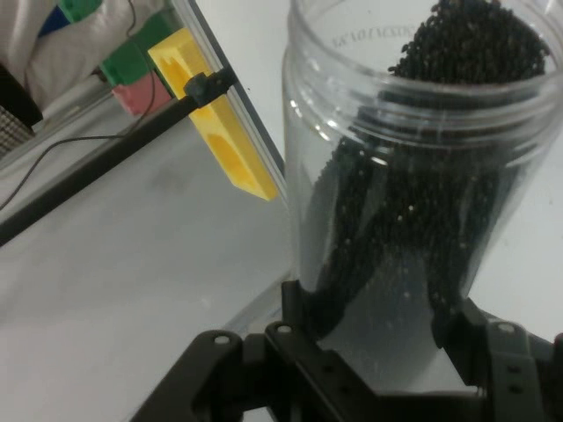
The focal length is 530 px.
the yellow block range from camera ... 91.1 centimeters
